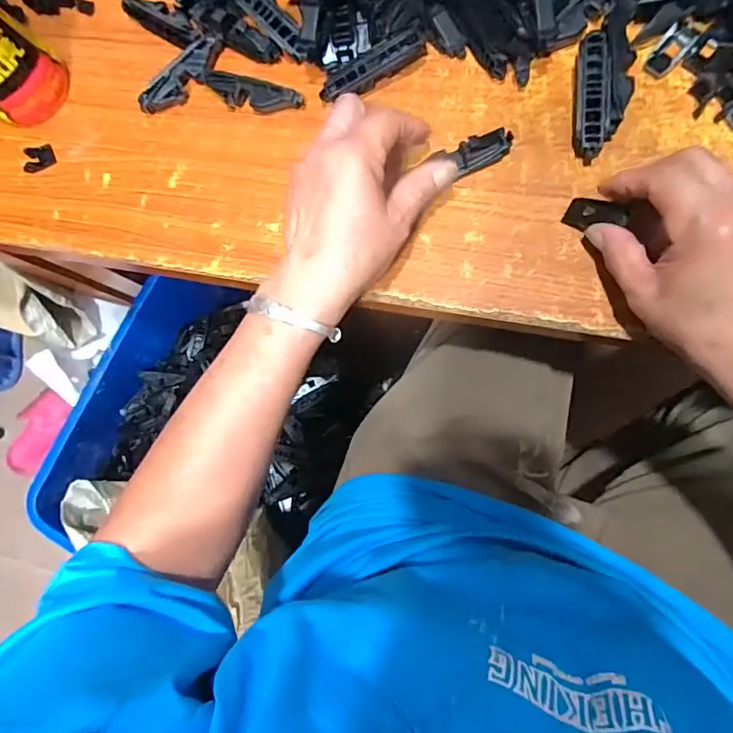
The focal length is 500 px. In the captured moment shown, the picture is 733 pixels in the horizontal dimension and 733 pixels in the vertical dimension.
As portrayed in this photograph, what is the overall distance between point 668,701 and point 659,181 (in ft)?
0.870

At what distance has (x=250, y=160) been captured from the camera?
15.11 inches

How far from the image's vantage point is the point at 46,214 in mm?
407

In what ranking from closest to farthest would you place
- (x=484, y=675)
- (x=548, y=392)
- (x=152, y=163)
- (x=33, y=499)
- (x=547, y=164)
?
(x=484, y=675) → (x=547, y=164) → (x=152, y=163) → (x=548, y=392) → (x=33, y=499)

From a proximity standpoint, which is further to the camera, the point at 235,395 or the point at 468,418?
the point at 468,418

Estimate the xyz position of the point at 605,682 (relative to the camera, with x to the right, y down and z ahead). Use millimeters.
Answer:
(114, 151, 240)

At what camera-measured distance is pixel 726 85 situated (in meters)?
0.325

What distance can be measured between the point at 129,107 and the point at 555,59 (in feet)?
1.069

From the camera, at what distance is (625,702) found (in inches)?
8.98

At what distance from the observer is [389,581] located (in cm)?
30.2

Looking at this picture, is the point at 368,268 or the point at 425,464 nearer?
the point at 368,268

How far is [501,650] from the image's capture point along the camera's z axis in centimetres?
24.9

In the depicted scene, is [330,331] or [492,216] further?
[492,216]

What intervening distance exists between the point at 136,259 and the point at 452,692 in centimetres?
34.8

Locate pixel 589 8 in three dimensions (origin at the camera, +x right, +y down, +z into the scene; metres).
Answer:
(0.150, -0.241, 0.339)

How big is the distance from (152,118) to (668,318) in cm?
39.4

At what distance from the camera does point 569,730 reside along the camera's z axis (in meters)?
0.227

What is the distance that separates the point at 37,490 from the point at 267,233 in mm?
567

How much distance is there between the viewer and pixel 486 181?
1.158ft

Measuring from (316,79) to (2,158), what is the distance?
10.59 inches

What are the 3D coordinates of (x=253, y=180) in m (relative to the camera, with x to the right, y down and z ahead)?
(-0.086, -0.141, 0.382)

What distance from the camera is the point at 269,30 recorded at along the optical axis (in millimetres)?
374

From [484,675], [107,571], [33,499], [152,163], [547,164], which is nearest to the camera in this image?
[484,675]
